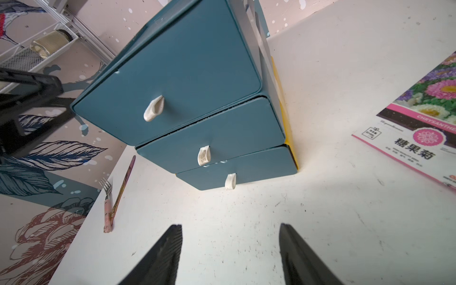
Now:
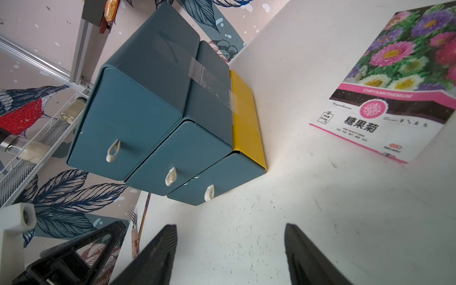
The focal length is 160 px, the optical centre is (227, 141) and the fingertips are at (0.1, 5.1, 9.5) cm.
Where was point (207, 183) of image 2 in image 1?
[232, 170]
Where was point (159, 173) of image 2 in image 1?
[188, 149]
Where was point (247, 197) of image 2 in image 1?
[269, 193]
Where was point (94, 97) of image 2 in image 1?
[167, 28]
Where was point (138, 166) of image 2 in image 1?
[165, 134]
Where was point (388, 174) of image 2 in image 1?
[444, 204]
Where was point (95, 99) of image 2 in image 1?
[166, 32]
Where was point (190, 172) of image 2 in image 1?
[223, 155]
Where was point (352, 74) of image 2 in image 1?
[404, 98]
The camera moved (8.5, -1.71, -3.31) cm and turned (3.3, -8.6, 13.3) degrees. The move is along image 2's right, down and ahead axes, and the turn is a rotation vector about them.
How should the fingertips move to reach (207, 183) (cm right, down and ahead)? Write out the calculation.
In image 1: (232, 170)
Lens distortion: small
With the camera's turn undone = (232, 170) rotated by (-3.3, 8.6, -13.3) degrees = (264, 175)
Parallax in x = 264 - 207 = 57 px
Pixels from centre = 264 - 227 = 37 px
Depth = (focal length × move right - pixels from centre × move ahead) / parallax = (160 × 8.5 - 37 × (-3.31)) / 57 = (1360 - (-122.47)) / 57 = 1482.47 / 57 = 26.0 cm
Right of the camera ≈ -3.3 cm
Down from the camera ≈ 6.3 cm
From the fingertips = (right, down, depth) - fingertips = (-3.3, 6.3, 26.0) - (0.1, 5.1, 9.5) = (-3.4, 1.2, 16.5) cm
Between the fingers? no
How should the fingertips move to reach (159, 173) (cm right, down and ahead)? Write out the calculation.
In image 1: (188, 149)
Lens distortion: small
With the camera's turn undone = (188, 149) rotated by (-3.3, 8.6, -13.3) degrees = (216, 164)
Parallax in x = 216 - 159 = 57 px
Pixels from centre = 216 - 227 = -11 px
Depth = (focal length × move right - pixels from centre × move ahead) / parallax = (160 × 8.5 - (-11) × (-3.31)) / 57 = (1360 - 36.41) / 57 = 1323.59 / 57 = 23.2 cm
Right of the camera ≈ -9.9 cm
Down from the camera ≈ 4.4 cm
From the fingertips = (right, down, depth) - fingertips = (-9.9, 4.4, 23.2) - (0.1, 5.1, 9.5) = (-10.0, -0.7, 13.7) cm
Between the fingers? no
